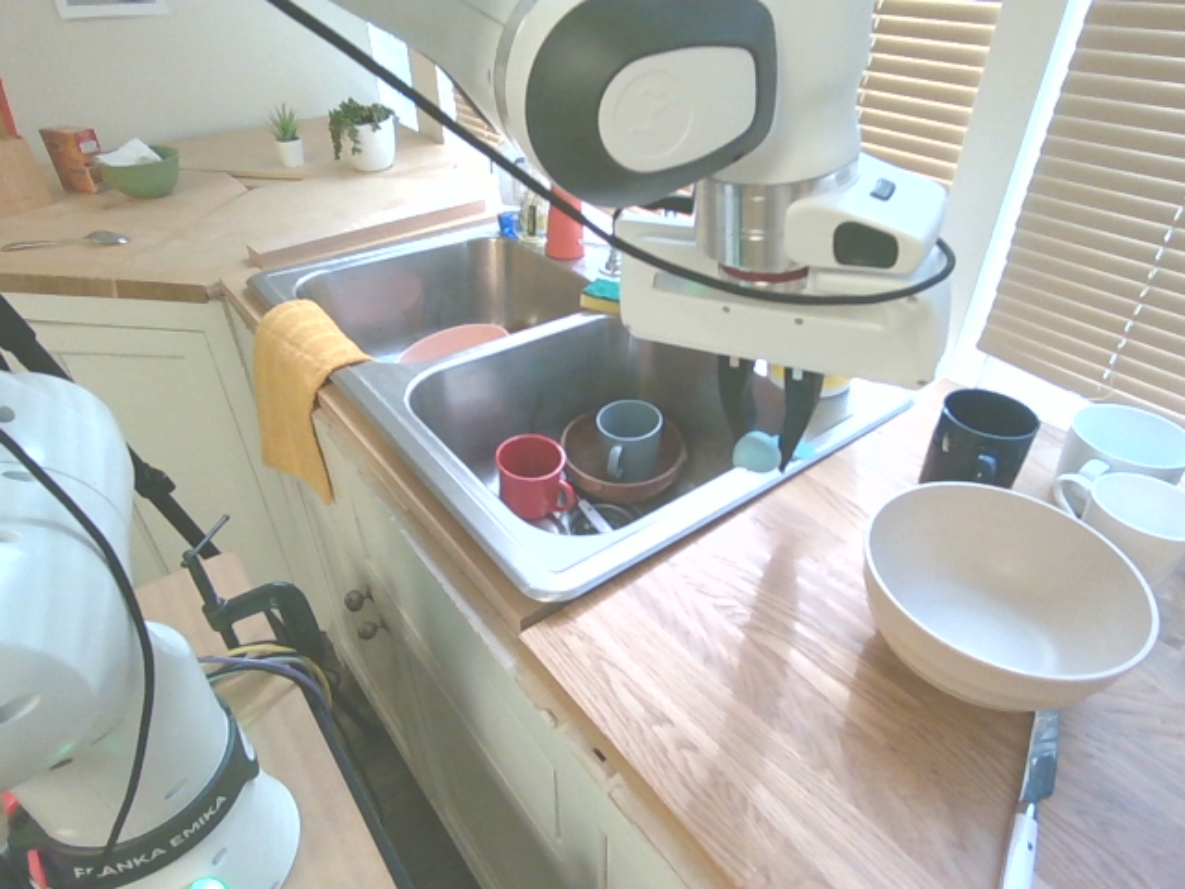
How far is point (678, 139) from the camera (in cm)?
30.6
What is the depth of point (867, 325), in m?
0.40
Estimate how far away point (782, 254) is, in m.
0.38
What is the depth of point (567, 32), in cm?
28.2
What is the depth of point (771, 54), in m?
0.30
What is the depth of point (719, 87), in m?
0.30
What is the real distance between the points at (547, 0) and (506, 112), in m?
0.05
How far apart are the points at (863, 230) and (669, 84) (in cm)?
12.7
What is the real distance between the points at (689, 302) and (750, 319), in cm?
4.1
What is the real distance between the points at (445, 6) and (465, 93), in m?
0.04
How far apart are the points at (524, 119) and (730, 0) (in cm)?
9.4
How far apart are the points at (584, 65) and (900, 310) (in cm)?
21.0
